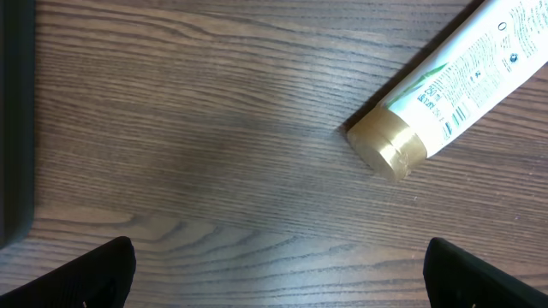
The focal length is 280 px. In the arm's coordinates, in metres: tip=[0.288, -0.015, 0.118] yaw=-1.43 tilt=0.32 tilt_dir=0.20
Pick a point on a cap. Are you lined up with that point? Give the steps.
Cap: at (387, 144)
Where the gripper would land: (277, 175)
Gap right in the picture ≈ 0.068 m
Gap up in the picture ≈ 0.030 m
Picture right, in the arm's axes = (cos(yaw), sin(yaw)) = (cos(-1.43), sin(-1.43)) = (0.140, -0.990)
Picture up, in the arm's axes = (-sin(yaw), cos(yaw)) = (0.990, 0.140)
Move = gap right · picture right + gap up · picture up = 0.068 · (0.140, -0.990) + 0.030 · (0.990, 0.140) = (0.039, -0.063) m
New position = tip + move = (0.288, -0.015) + (0.039, -0.063) = (0.327, -0.078) m
Distance to move = √(0.039² + (-0.063)²) = 0.074 m
Lined up (within 0.02 m)? 0.074 ≥ 0.02, so no
